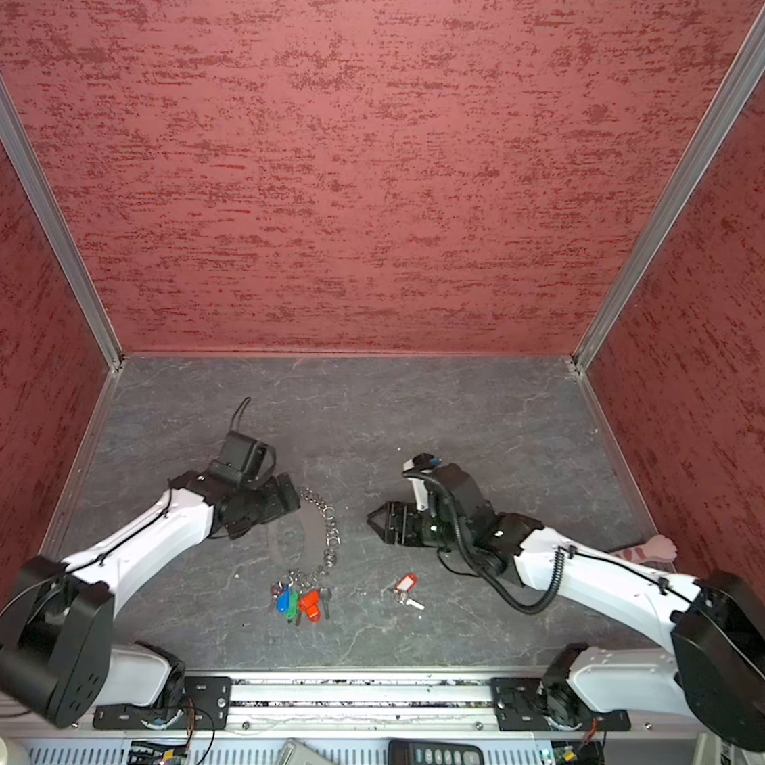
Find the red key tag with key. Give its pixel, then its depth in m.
(408, 583), 0.873 m
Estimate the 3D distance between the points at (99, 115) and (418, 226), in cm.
60.9
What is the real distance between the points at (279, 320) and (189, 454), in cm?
38.2
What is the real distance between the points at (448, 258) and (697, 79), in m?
0.48
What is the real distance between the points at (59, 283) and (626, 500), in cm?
126.5
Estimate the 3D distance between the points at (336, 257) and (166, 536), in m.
0.71
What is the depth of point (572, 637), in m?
0.81
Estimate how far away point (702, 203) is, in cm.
89.2
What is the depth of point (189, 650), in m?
0.80
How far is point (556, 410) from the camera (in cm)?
114.5
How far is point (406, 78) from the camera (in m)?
0.79
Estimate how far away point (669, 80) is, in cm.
80.2
